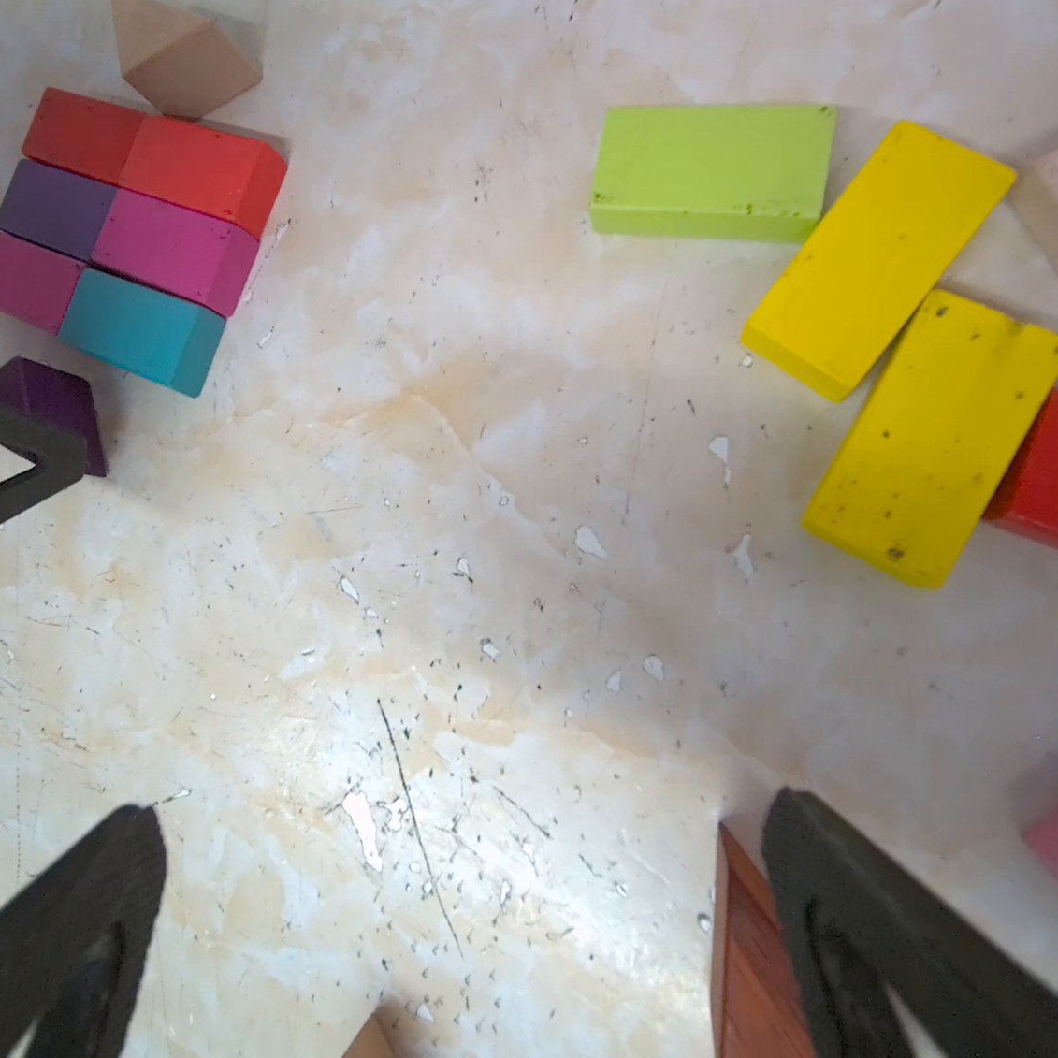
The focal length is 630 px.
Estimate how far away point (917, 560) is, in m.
0.14
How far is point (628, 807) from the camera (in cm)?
17.0
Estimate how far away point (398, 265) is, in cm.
21.7
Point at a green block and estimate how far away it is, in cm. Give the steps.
Position in the image: (698, 171)
Endpoints: (598, 163), (826, 175)
Apparent span = √((826 - 598)² + (175 - 163)²) = 228 px
Real span ≈ 5.9 cm
Distance from the camera = focal length × real span / apparent span = 630 × 5.9 / 228 = 16.3 cm
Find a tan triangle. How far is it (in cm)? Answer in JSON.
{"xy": [149, 22], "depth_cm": 23.1}
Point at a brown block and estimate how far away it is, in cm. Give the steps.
Position in the image: (186, 65)
Endpoints: (160, 110), (192, 13)
Apparent span = √((192 - 160)² + (110 - 13)²) = 102 px
Real span ≈ 3.6 cm
Distance from the camera = focal length × real span / apparent span = 630 × 3.6 / 102 = 22.2 cm
